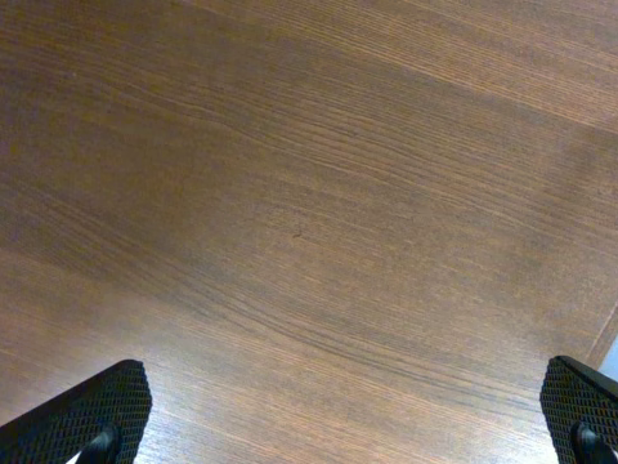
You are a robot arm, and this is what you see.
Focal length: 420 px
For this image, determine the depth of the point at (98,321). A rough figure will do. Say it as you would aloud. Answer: forty-three centimetres
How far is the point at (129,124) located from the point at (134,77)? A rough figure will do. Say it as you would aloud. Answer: five centimetres
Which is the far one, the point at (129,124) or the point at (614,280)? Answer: the point at (129,124)
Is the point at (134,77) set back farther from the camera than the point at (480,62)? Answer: yes
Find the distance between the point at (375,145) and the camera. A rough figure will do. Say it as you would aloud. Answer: thirty-eight centimetres
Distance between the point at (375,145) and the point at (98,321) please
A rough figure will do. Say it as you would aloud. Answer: thirty-two centimetres
